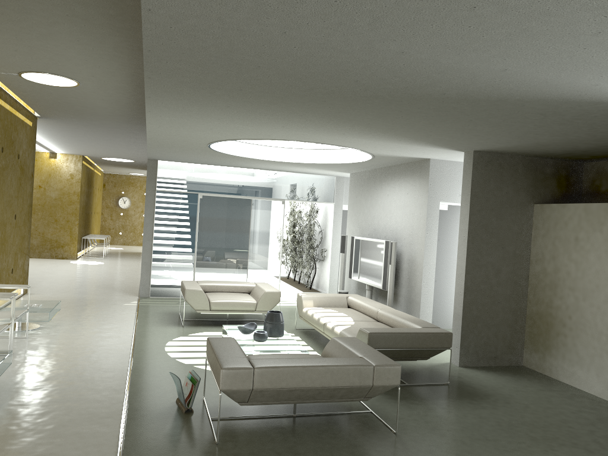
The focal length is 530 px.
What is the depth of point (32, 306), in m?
7.067
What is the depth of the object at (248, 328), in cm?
675.0
